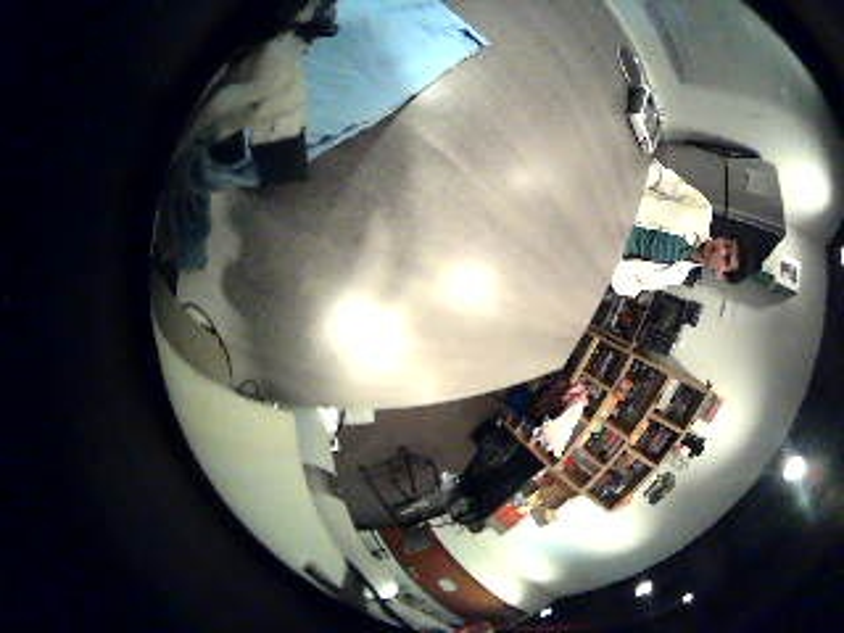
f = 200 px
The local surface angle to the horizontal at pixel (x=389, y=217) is 0 deg.
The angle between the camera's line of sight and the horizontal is 57 deg.
